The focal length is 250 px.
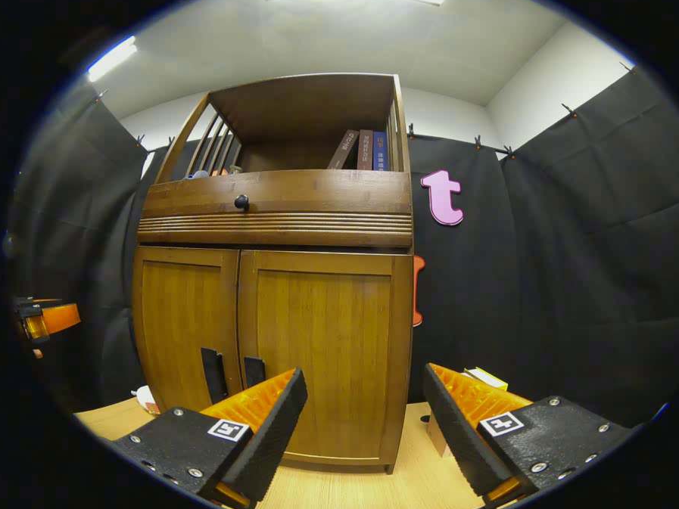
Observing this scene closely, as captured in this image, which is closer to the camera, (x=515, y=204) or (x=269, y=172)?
(x=269, y=172)

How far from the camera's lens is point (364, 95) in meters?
0.596

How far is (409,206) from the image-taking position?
0.388m

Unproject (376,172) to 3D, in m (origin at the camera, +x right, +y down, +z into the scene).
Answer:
(0.065, -0.168, 0.410)

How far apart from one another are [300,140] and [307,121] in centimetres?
12.5

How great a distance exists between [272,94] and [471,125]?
1.984 m

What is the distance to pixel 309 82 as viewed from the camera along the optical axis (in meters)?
0.553

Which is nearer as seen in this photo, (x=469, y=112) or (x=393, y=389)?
(x=393, y=389)

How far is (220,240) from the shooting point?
0.392 metres

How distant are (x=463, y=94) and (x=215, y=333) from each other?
114.71 inches

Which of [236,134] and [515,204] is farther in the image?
[515,204]

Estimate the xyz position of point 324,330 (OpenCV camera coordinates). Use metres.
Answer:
(-0.026, 0.138, 0.367)

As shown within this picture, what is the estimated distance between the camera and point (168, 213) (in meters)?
0.411

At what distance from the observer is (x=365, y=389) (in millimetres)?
346

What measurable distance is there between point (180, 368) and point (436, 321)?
853 mm

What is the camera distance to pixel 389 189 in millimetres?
399

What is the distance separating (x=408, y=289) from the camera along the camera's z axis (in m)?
0.362

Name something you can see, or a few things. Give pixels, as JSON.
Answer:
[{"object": "small box", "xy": [436, 433]}]
